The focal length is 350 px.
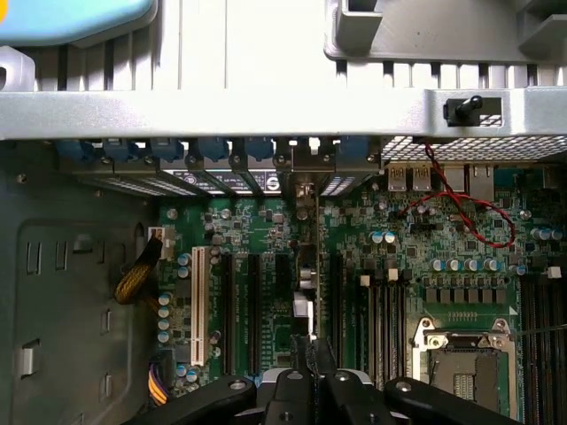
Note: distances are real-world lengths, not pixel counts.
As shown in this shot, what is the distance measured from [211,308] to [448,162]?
0.20m

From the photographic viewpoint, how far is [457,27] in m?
0.29

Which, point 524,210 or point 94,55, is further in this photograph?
point 94,55

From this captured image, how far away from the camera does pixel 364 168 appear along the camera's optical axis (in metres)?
0.16

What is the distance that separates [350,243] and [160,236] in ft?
0.46

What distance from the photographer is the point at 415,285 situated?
26.3 centimetres

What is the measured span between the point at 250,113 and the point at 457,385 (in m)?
0.26

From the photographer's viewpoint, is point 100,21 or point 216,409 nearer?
point 216,409

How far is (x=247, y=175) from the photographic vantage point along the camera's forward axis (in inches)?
7.12

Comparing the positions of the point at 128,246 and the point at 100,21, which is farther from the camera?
the point at 100,21

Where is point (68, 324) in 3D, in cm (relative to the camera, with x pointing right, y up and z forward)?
(-10.7, -5.4, 17.2)

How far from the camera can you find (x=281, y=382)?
0.341 ft

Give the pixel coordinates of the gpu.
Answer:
[312,266]

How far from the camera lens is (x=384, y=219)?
26.6 cm

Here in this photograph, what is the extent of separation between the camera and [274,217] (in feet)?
0.88

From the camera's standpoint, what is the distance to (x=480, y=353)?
0.845 ft

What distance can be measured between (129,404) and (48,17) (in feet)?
0.94

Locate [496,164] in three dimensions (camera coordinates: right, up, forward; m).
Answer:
(0.147, 0.036, 0.237)
